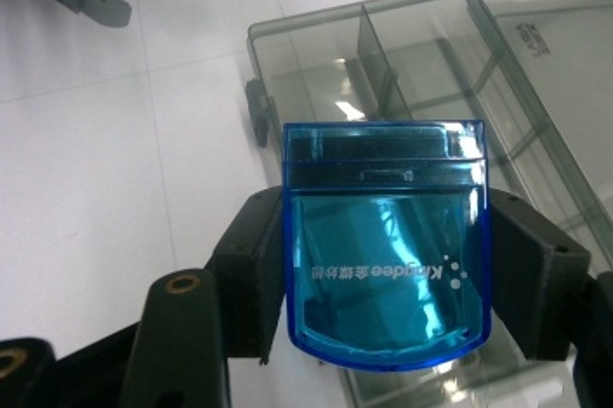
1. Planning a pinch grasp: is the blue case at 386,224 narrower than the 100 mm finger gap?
Yep.
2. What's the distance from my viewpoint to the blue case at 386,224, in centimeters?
8.4 cm.
